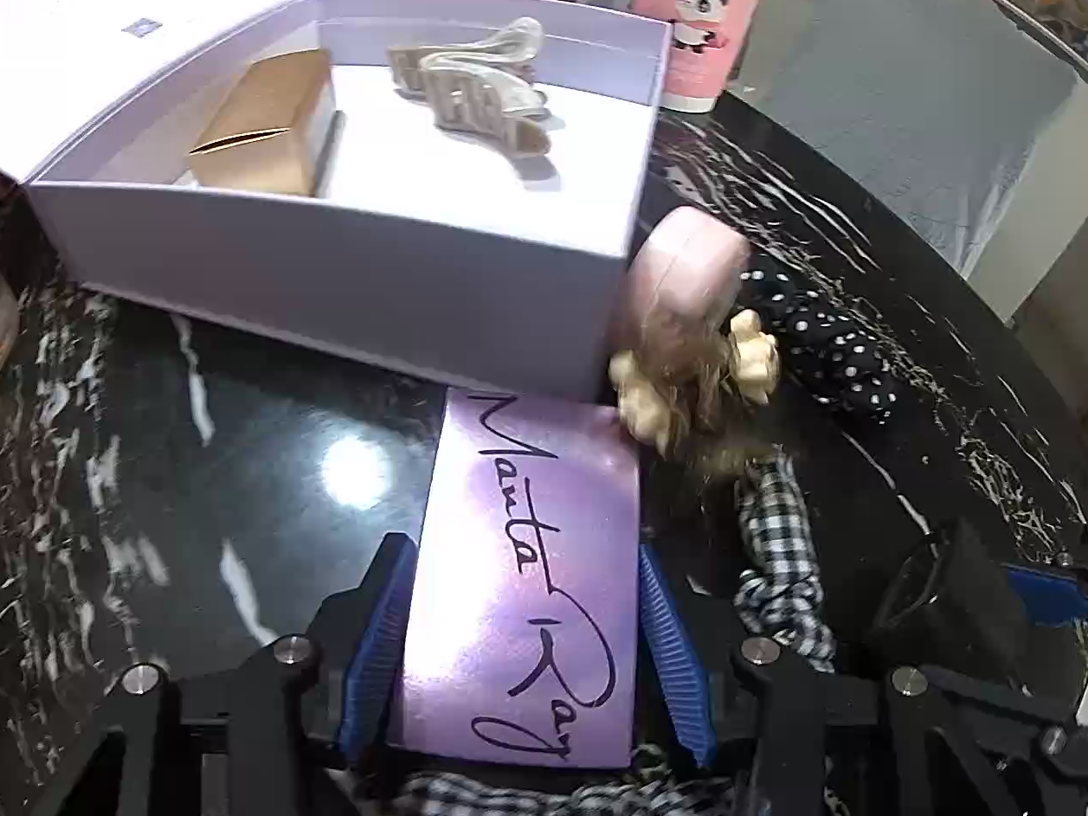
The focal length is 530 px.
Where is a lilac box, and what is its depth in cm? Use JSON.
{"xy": [520, 650], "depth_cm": 10.0}
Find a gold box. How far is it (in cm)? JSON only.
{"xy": [270, 134], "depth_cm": 16.0}
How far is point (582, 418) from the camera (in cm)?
13.1
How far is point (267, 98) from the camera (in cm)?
17.6
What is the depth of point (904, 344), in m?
0.182
